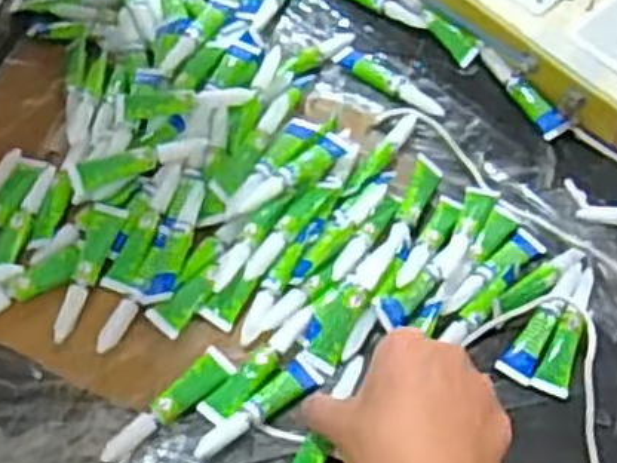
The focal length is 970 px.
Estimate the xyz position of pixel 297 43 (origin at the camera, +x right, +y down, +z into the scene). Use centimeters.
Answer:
(-0.7, -12.6, 66.1)

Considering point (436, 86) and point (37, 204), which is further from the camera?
point (436, 86)

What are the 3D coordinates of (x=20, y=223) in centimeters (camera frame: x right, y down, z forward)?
(-16.6, -0.4, 56.9)

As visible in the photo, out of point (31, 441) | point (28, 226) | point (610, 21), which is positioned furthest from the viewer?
point (610, 21)

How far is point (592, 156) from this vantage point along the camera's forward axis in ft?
2.044

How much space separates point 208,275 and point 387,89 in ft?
0.609

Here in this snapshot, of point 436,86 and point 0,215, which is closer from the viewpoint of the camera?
point 0,215

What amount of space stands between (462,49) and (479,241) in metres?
0.158

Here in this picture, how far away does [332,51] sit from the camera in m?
0.658

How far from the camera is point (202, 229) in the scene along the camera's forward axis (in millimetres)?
562

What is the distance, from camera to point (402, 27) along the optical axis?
68.1 centimetres

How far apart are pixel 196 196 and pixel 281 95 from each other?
85 millimetres

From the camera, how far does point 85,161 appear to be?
0.571m

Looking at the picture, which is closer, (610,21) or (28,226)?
(28,226)

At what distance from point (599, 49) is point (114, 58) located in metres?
0.310

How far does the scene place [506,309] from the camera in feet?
1.796

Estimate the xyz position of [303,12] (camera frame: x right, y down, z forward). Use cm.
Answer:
(-0.3, -15.1, 67.9)

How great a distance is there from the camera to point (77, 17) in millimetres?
660

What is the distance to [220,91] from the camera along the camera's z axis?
0.599 m

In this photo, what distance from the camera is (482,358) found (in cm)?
54.0

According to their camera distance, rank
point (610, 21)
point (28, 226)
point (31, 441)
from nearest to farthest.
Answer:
1. point (31, 441)
2. point (28, 226)
3. point (610, 21)

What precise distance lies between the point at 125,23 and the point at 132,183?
13.3 cm

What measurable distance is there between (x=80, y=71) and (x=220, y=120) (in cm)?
10.2
